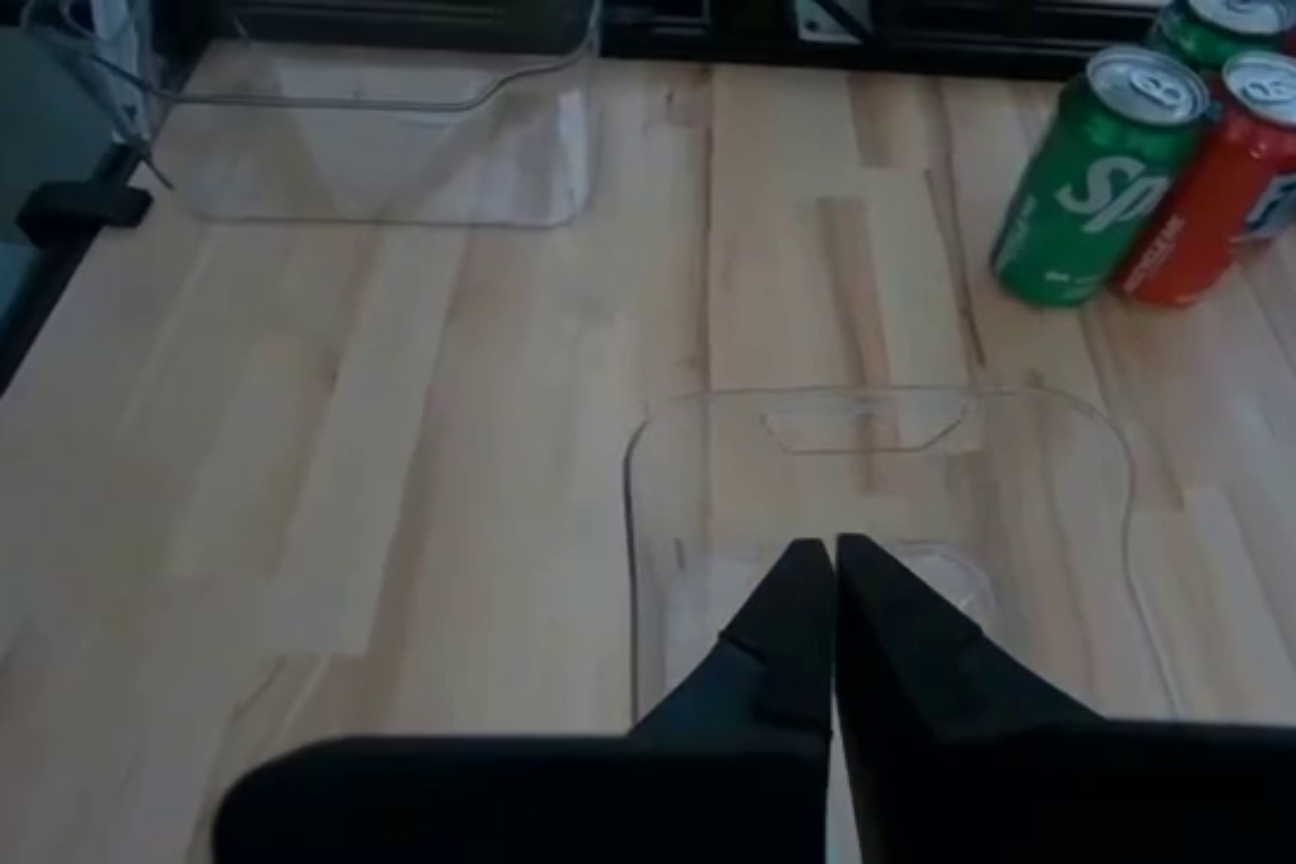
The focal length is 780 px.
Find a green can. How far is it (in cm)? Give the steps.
Location: (1119, 142)
Edge pixels: (1038, 149), (1152, 206)
Size in pixels = sqrt((1152 - 1038)**2 + (206 - 149)**2) = 127 px
Actual size ~ 6.0 cm
Distance = focal length * actual size / size in pixels = 780 * 6.0 / 127 = 36.9 cm
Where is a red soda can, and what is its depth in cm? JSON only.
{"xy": [1268, 142], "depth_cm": 34.8}
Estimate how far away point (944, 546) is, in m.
0.36
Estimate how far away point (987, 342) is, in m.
0.42
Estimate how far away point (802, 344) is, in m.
0.41
